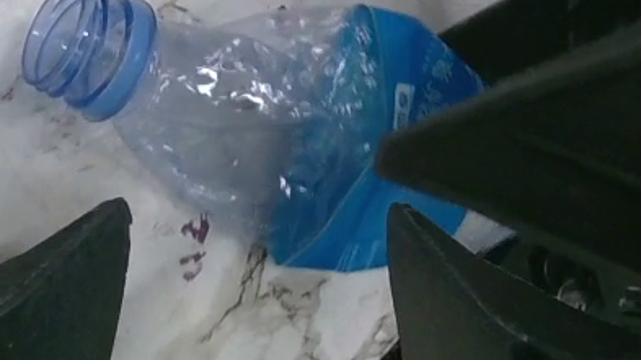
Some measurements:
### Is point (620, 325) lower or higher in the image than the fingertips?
In the image, point (620, 325) appears lower than the fingertips.

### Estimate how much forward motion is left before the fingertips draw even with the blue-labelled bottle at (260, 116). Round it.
Still 0.06 m.

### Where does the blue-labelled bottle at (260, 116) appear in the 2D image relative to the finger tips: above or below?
The blue-labelled bottle at (260, 116) appears above the finger tips in the 2D image.

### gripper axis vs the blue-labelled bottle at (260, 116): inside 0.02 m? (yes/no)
No.

